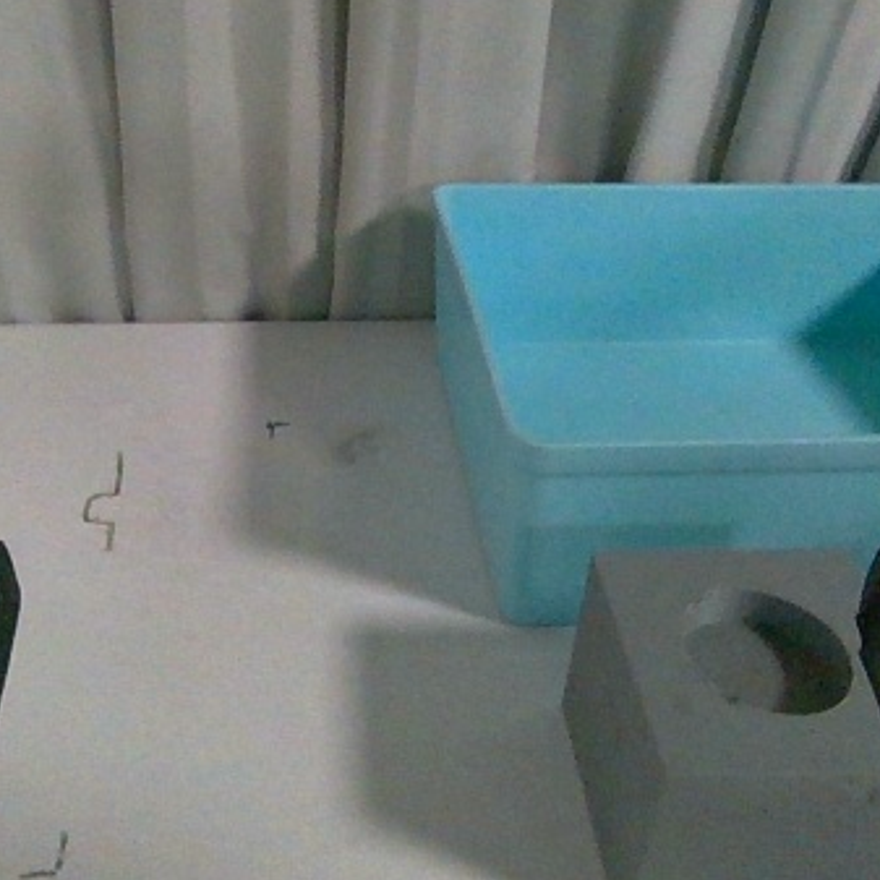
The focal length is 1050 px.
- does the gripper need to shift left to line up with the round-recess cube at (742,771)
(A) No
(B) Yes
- A
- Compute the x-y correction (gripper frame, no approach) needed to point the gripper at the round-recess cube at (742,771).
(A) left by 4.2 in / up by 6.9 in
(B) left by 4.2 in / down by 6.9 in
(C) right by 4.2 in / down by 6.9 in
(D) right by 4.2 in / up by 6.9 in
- C
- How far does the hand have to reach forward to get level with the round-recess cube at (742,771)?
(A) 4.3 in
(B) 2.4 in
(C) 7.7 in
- A
